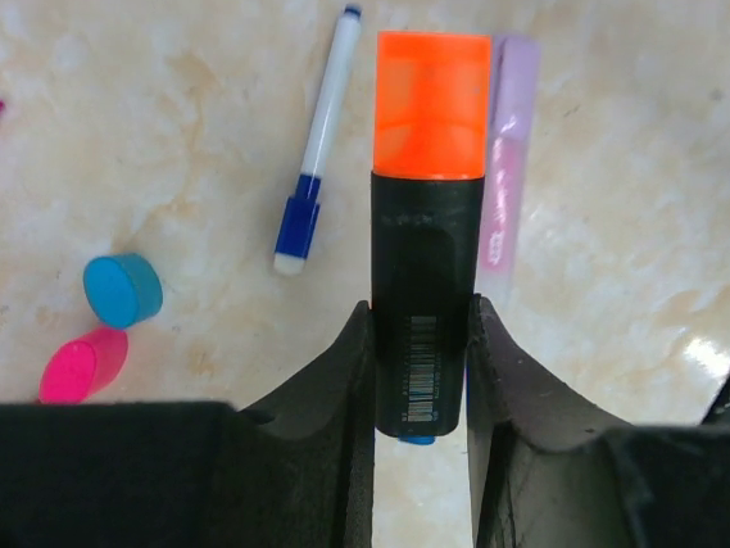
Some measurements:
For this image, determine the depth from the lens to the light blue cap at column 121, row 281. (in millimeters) 186 mm
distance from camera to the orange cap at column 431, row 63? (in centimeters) 12.3 cm
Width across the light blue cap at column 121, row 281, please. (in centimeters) 2.5 cm
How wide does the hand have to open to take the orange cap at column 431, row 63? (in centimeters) 2.6 cm
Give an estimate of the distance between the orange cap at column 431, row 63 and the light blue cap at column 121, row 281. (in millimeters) 133 mm
